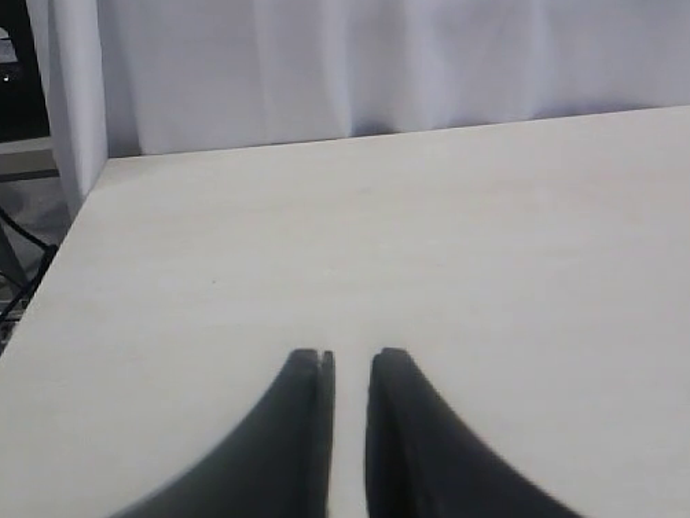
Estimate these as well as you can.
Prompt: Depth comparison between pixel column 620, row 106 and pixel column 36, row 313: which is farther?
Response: pixel column 620, row 106

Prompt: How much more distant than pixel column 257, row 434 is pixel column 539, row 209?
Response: 45.0 cm

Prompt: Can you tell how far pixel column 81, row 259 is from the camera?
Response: 51.7 cm

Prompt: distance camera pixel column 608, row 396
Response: 36.4 cm

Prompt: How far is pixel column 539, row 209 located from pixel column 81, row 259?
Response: 35.5 cm

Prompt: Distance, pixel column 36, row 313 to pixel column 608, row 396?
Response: 36.4 cm

